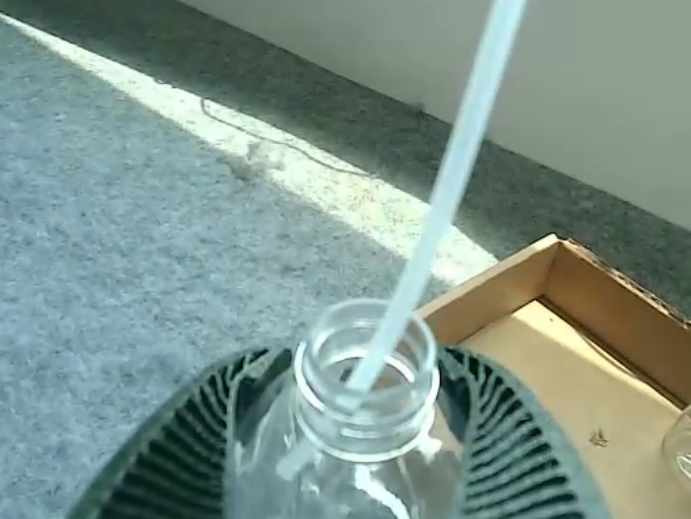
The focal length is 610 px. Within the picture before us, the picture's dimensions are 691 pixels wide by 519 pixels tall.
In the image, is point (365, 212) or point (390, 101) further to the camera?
point (390, 101)

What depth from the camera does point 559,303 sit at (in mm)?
339

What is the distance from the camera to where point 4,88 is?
1.452 ft

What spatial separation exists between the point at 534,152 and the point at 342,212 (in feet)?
0.582

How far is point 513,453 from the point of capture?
0.089 metres

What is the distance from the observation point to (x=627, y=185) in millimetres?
436

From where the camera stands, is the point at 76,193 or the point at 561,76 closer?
the point at 76,193

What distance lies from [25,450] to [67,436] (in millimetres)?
15

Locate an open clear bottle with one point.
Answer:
[342, 493]

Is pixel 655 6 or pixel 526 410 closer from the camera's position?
pixel 526 410

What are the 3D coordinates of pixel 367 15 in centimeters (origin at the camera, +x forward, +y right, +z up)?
(49.5, 1.8, 20.0)

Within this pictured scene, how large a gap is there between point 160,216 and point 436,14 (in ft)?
0.848

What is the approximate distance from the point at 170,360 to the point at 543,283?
0.661 feet

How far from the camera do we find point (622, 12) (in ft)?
1.259

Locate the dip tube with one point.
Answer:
(463, 152)

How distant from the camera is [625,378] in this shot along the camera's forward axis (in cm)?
30.9

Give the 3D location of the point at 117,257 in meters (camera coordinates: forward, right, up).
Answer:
(0.332, -0.120, 0.001)

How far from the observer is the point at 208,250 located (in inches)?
13.54

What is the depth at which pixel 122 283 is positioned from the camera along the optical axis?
318 millimetres
